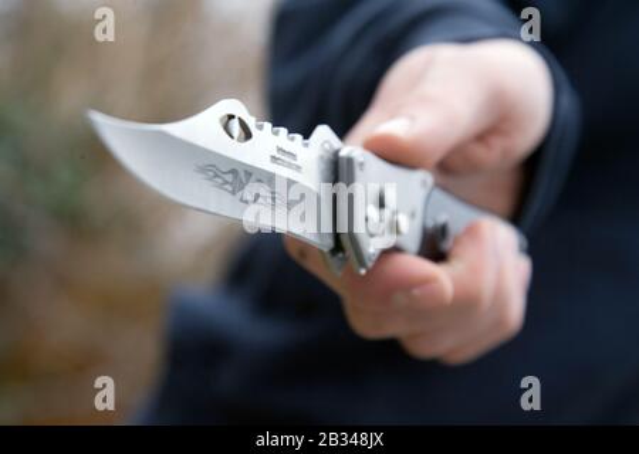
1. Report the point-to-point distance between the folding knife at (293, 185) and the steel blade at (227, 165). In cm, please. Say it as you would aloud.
three centimetres
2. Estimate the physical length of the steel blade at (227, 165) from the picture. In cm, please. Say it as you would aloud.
nine centimetres
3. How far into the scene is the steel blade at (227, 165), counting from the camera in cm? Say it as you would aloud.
fifty-four centimetres
